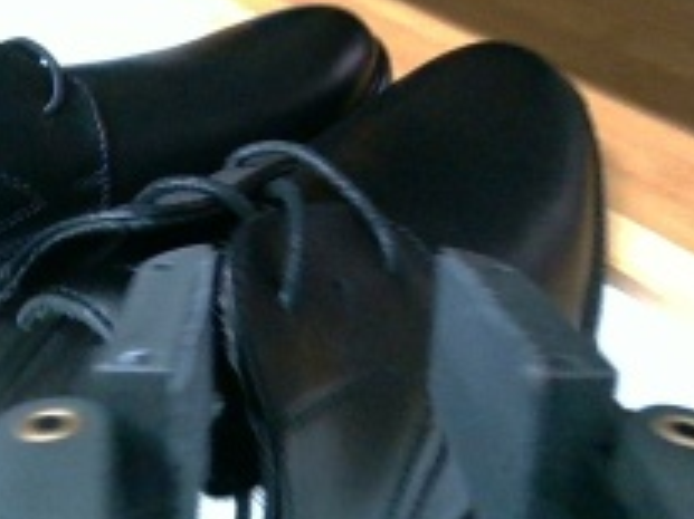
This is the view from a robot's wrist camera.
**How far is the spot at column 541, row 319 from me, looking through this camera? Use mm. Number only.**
85

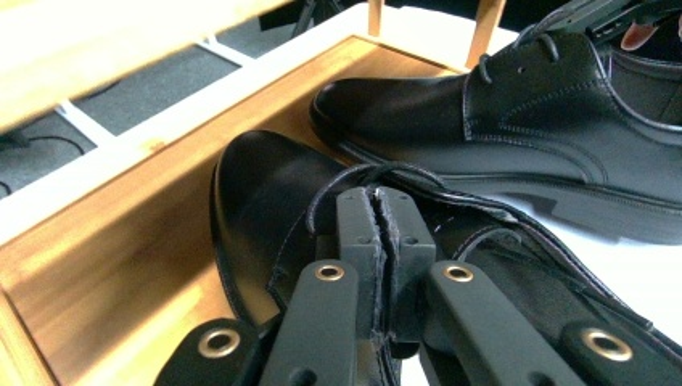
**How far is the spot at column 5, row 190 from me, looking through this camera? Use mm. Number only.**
1323

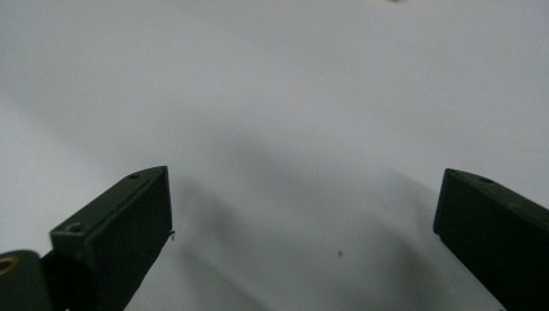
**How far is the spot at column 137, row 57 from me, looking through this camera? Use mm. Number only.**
167

